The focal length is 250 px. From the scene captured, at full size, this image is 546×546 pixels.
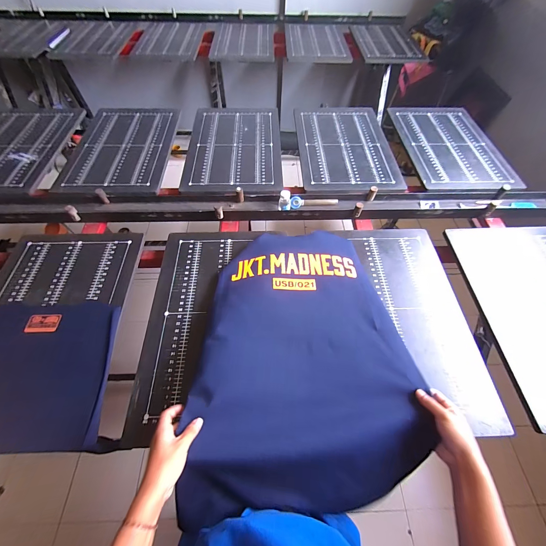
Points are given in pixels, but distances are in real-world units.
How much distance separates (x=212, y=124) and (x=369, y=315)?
3.802ft

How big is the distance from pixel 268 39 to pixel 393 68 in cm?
111.0

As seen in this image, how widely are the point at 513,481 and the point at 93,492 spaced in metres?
2.136

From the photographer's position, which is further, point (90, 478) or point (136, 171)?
point (90, 478)

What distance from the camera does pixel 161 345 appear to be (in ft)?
2.191

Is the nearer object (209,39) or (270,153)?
(270,153)

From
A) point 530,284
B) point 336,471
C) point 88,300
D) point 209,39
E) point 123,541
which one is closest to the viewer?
point 123,541

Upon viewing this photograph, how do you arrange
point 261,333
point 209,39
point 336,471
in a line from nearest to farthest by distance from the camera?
point 336,471, point 261,333, point 209,39

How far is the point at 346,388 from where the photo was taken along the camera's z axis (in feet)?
1.687

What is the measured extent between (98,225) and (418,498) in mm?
1820

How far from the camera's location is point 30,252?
2.714 ft

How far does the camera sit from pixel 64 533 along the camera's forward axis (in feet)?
3.867

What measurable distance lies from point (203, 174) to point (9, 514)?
6.122 feet

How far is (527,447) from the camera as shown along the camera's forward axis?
1.389 m

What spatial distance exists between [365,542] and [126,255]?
5.502 feet

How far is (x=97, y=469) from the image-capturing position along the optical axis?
1306mm

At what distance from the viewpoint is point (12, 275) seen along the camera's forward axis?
30.79 inches

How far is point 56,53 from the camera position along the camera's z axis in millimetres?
1722

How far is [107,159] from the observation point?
1.107 m

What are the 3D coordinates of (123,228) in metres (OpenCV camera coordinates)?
(-1.190, -0.351, 1.994)

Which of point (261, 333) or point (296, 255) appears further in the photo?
point (296, 255)

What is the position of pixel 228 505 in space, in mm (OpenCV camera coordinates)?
(-79, 409, 441)

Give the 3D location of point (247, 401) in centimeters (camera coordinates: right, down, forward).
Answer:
(-5.1, 26.2, 51.1)
